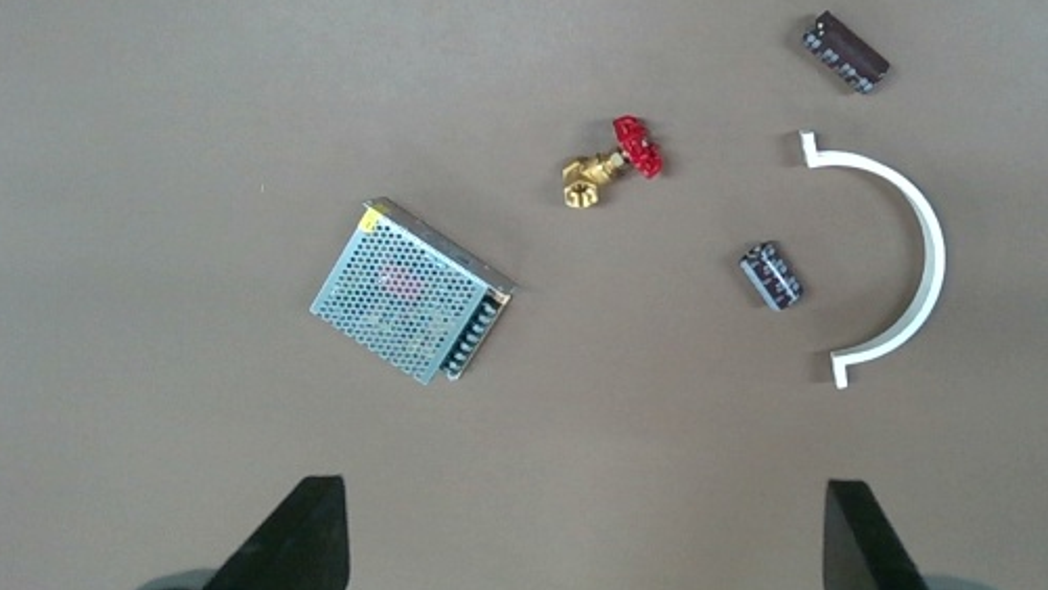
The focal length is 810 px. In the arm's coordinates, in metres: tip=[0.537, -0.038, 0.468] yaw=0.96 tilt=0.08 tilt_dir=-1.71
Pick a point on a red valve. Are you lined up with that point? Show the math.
Red valve: at (641, 151)
Where the gripper would land: (669, 221)
Error right in the image ≈ -0.018 m
Error up in the image ≈ 0.056 m
Image right, in the arm's axes = (cos(yaw), sin(yaw)) = (cos(0.96), sin(0.96)) = (0.574, 0.819)
Image up, in the arm's axes = (-sin(yaw), cos(yaw)) = (-0.819, 0.574)
Move = error right × image right + error up × image up = -0.018 × (0.574, 0.819) + 0.056 × (-0.819, 0.574) = (-0.056, 0.017) m
New position = tip + move = (0.537, -0.038) + (-0.056, 0.017) = (0.481, -0.021) m
Length of the move = √((-0.056)² + 0.017²) = 0.059 m
Lined up (within 0.02 m)? 0.059 ≥ 0.02, so no
